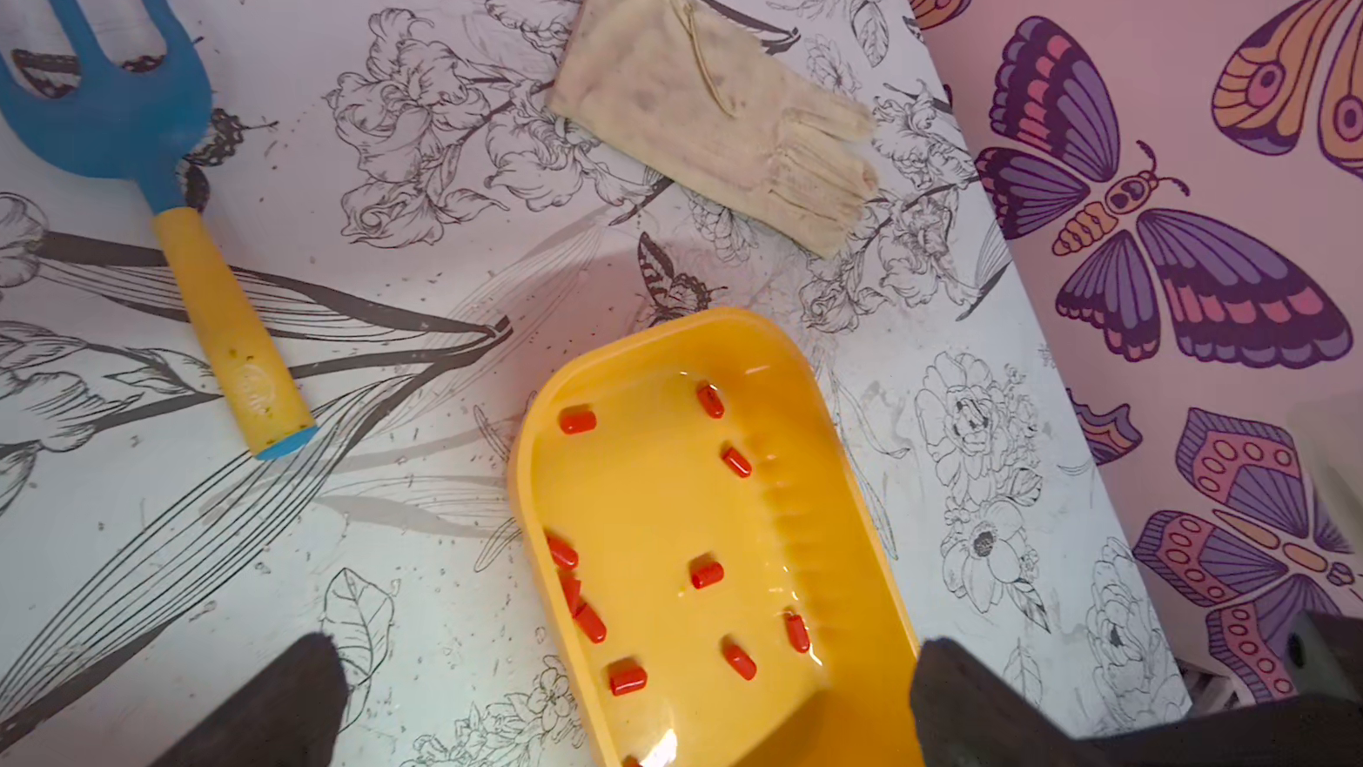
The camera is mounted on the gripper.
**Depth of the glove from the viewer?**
39.4 cm.

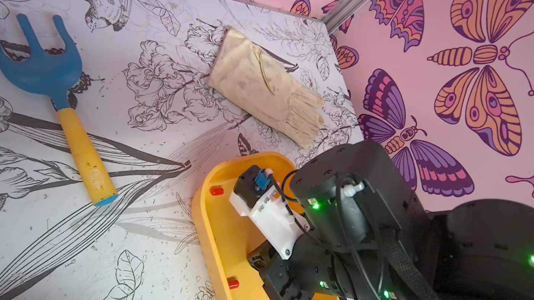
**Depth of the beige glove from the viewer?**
43.9 cm.

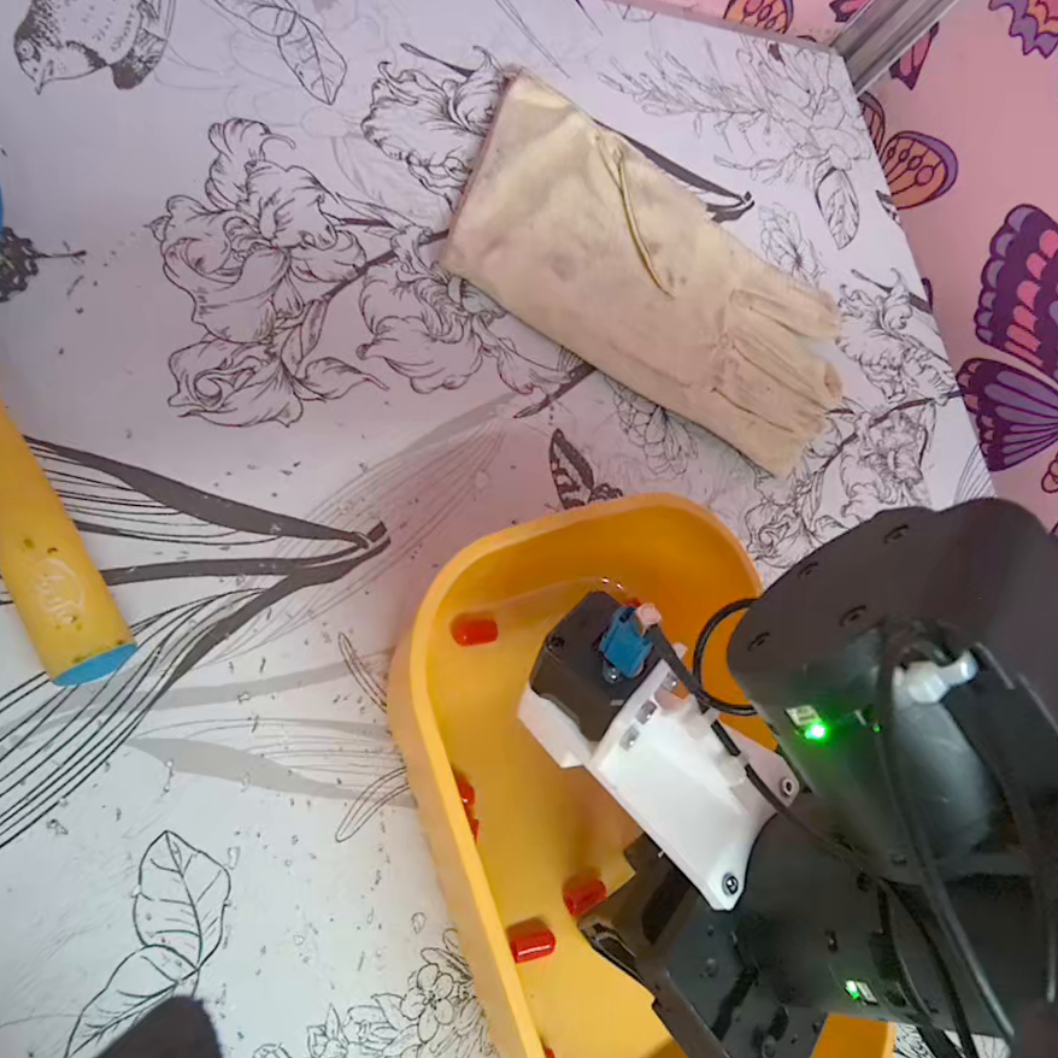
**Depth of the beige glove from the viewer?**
42.8 cm.

